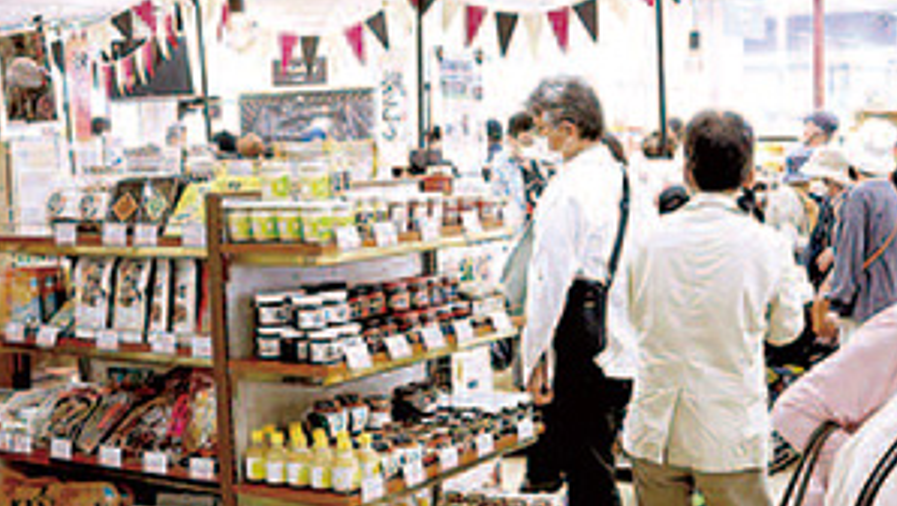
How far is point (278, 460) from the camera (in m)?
3.633
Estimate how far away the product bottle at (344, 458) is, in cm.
352.3
